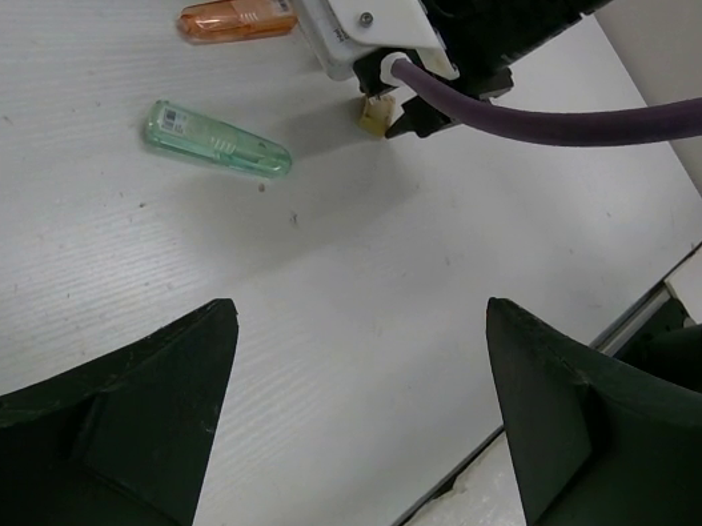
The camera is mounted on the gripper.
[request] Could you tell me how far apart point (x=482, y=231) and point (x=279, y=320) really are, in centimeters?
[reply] 19.0 centimeters.
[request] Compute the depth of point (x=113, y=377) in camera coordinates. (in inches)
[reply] 3.6 inches.
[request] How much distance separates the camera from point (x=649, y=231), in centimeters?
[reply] 54.0 centimeters.
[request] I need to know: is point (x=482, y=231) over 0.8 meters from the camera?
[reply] No.
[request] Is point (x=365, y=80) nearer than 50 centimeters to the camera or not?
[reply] Yes.
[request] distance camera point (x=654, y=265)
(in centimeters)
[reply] 52.2 centimeters.
